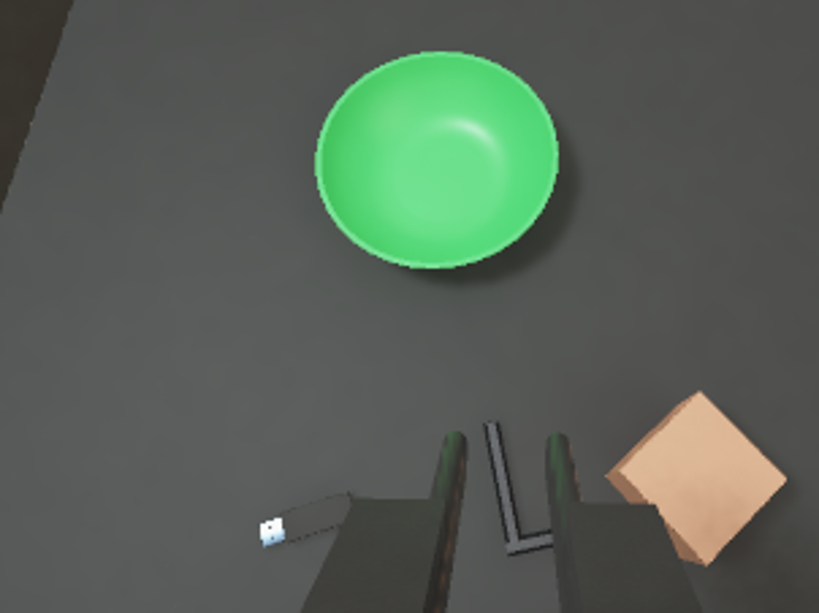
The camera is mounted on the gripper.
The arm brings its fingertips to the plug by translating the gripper 109mm left, 118mm down and 203mm forward.
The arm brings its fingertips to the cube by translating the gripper 92mm right, 79mm down and 166mm forward.
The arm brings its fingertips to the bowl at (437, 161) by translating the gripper 47mm left, 76mm up and 302mm forward.
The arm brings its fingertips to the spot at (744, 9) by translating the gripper 167mm right, 184mm up and 360mm forward.
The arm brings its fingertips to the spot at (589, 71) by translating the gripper 55mm right, 138mm up and 337mm forward.
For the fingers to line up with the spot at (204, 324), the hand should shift 184mm left.
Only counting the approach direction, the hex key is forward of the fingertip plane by 206mm.
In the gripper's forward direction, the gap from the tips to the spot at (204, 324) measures 258mm.
